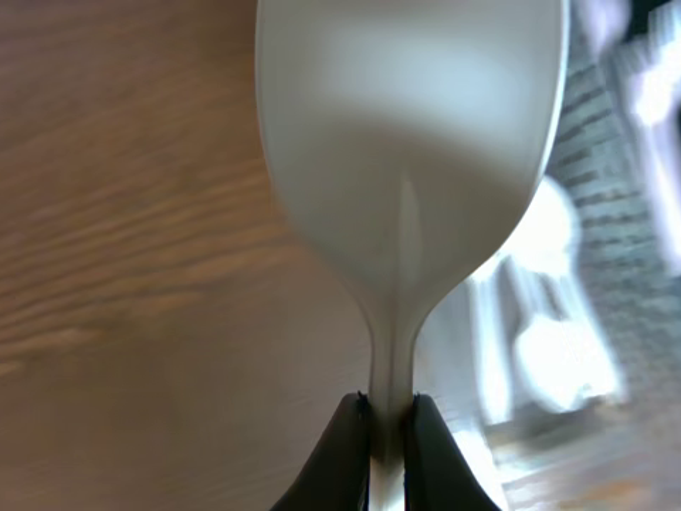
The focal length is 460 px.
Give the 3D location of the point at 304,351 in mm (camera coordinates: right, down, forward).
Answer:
(-24, 66, 320)

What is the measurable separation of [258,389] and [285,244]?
10.2cm

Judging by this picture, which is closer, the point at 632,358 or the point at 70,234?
the point at 632,358

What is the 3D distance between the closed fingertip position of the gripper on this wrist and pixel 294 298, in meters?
0.228

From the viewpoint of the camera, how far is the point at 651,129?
0.282 meters

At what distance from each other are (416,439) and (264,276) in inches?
10.16

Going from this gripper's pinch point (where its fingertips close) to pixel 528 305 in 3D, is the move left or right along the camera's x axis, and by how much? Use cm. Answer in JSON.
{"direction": "right", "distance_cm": 12.0}

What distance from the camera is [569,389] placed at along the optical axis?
0.991 feet

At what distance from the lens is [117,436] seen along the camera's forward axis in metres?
0.335

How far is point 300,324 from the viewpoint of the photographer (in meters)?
0.320

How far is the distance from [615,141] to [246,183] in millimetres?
246

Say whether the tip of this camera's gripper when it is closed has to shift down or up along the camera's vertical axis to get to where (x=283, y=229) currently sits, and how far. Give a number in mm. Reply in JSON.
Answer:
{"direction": "up", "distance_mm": 52}

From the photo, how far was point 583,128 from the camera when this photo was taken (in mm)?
287

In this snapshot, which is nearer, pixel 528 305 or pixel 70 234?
pixel 528 305

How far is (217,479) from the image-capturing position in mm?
330

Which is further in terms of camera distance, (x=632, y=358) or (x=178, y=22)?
(x=178, y=22)

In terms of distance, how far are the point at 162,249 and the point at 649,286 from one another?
1.083ft

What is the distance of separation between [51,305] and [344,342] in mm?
204

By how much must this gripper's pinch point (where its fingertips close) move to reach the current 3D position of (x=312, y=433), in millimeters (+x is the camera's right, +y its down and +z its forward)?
(-26, 90, 227)

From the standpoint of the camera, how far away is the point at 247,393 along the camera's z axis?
325 millimetres

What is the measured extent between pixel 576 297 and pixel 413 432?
10.59 inches

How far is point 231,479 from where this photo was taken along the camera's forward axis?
12.94 inches

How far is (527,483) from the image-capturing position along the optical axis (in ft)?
1.012

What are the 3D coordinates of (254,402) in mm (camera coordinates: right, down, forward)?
(-59, 102, 325)

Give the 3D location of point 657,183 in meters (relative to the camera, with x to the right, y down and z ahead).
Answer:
(0.208, -0.047, 0.283)
